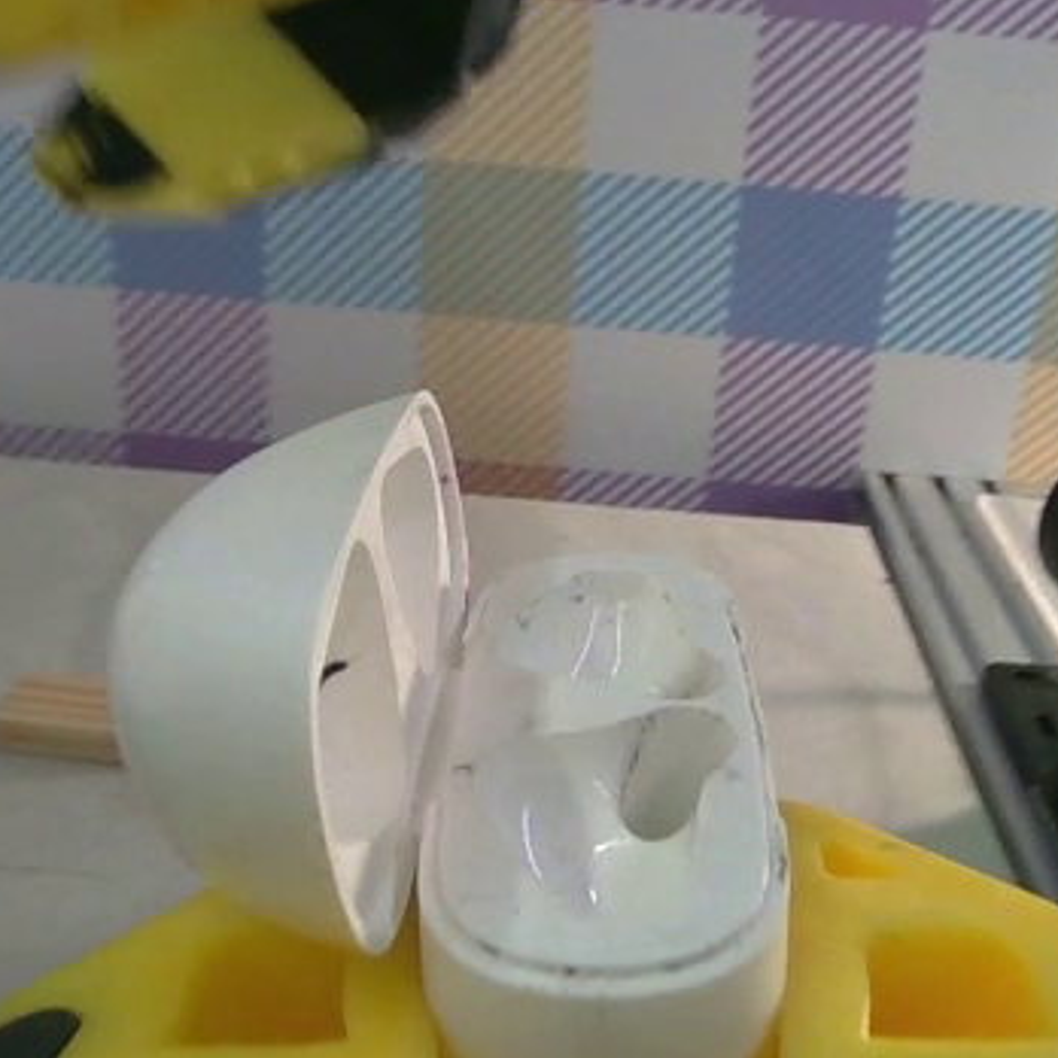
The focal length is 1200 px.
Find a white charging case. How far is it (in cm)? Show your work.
Pixel: (603, 871)
Opposite edges: (188, 502), (781, 997)
Apparent size = sqrt((781 - 188)^2 + (997 - 502)^2) = 772 px
Physical size: about 4.3 cm
Distance = focal length * physical size / apparent size = 1200 * 4.3 / 772 = 6.7 cm
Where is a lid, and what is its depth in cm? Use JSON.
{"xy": [299, 673], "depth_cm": 6.1}
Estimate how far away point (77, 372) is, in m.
0.700
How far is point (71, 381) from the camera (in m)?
0.702
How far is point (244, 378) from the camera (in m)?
0.698
